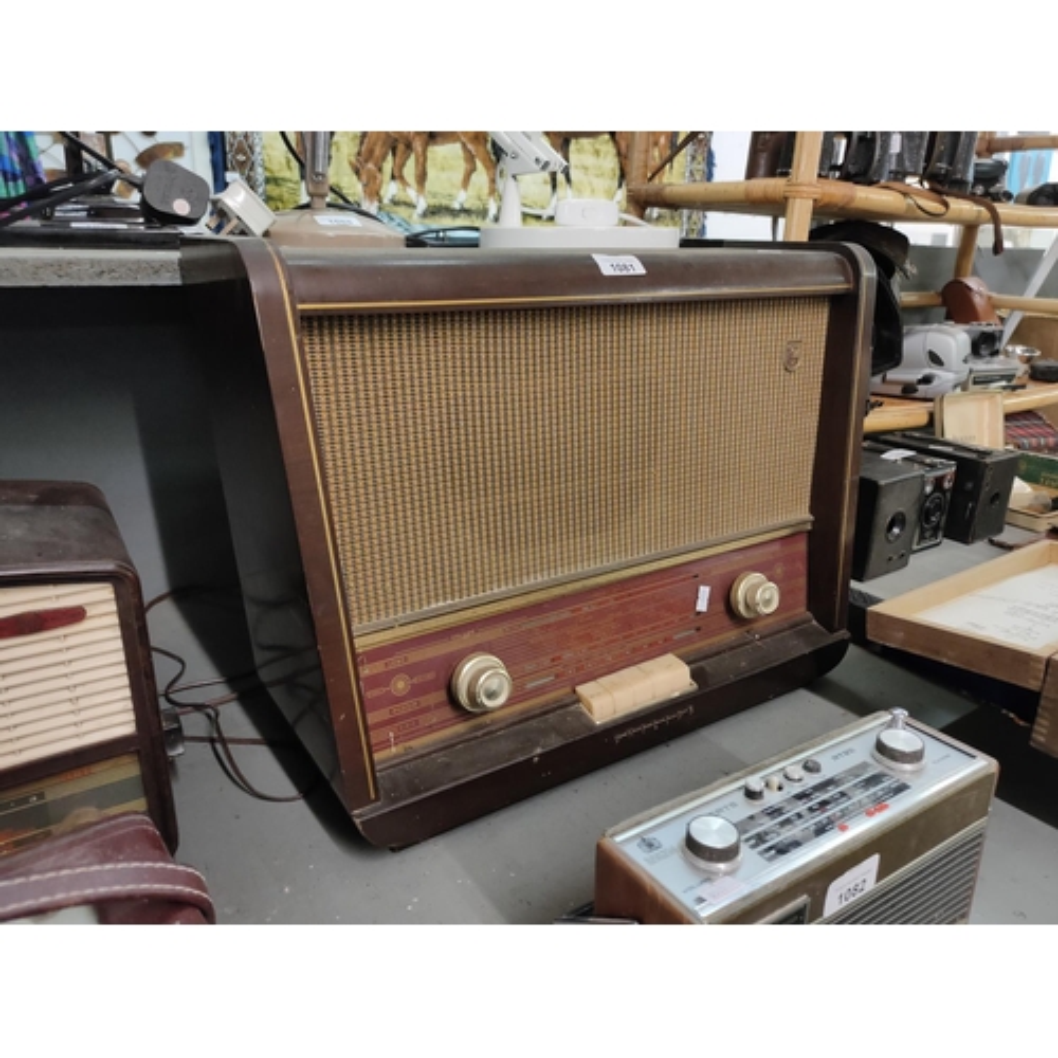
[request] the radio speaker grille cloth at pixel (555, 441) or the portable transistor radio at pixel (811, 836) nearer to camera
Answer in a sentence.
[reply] In the comparison between the radio speaker grille cloth at pixel (555, 441) and the portable transistor radio at pixel (811, 836), the closer to the camera is the portable transistor radio.
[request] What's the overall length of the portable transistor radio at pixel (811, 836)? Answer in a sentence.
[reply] The object referred to as the portable transistor radio at pixel (811, 836) is roughly 27.2cm long.
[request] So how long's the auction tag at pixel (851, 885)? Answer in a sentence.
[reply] Based on the photo, the length of the auction tag at pixel (851, 885) is estimated at 4.8cm.
